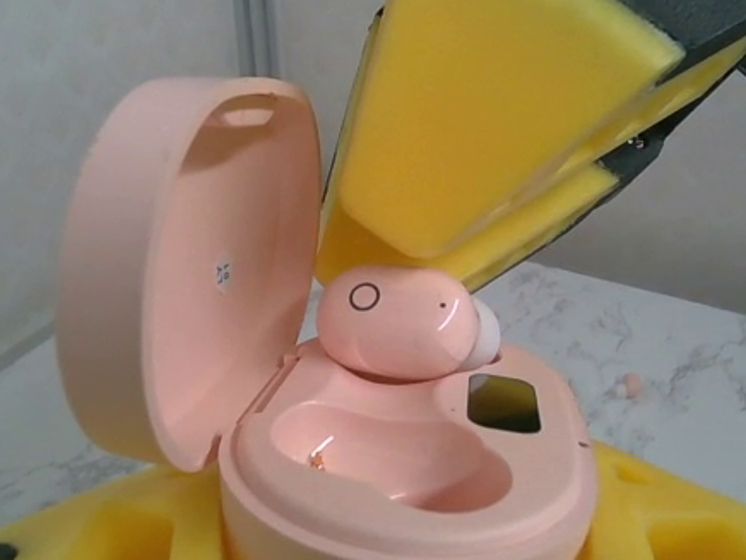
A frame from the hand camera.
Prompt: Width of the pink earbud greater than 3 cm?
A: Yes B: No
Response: B

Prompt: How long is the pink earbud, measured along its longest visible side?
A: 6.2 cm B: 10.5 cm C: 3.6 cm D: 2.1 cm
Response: D

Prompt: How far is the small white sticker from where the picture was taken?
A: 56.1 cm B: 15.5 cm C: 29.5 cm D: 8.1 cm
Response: D

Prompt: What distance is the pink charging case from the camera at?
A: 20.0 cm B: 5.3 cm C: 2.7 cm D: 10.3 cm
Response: B

